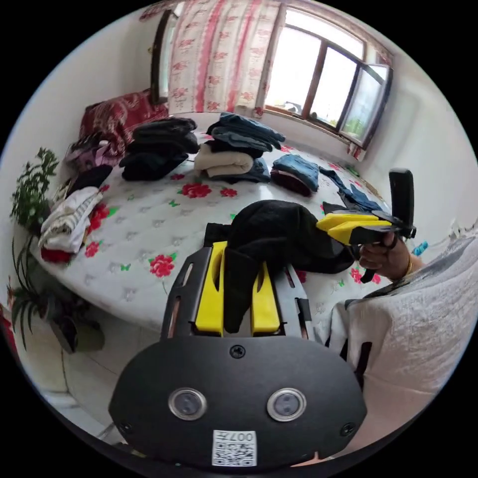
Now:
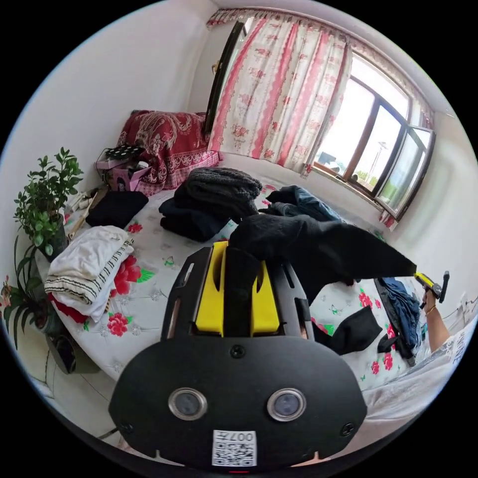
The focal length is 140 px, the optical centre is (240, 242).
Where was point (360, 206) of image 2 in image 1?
[323, 141]
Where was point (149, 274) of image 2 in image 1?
[115, 209]
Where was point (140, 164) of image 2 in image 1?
[100, 143]
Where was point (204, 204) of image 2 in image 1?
[149, 146]
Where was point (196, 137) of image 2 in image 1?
[145, 109]
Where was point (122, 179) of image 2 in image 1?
[88, 161]
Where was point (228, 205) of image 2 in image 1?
[168, 141]
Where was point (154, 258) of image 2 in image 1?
[119, 199]
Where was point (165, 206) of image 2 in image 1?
[123, 160]
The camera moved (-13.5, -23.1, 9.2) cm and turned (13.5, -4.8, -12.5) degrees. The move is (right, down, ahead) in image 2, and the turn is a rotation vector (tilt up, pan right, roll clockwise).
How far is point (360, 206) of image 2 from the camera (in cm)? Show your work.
Same point in image 1: (323, 141)
Lens distortion: too large to triangulate
Depth by eye ≈ 132.6 cm
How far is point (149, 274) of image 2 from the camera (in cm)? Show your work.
Same point in image 1: (115, 209)
Lens distortion: too large to triangulate
Depth by eye ≈ 40.2 cm
